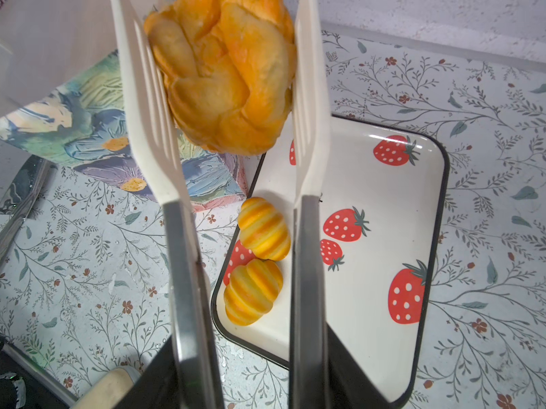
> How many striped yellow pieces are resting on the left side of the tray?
There are two striped yellow pieces on it.
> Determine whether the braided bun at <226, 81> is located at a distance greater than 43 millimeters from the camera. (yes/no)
yes
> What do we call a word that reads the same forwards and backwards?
It is called a palindrome.
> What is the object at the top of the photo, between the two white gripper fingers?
It is a golden, braided-looking bun.
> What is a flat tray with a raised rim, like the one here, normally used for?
Serving or carrying food
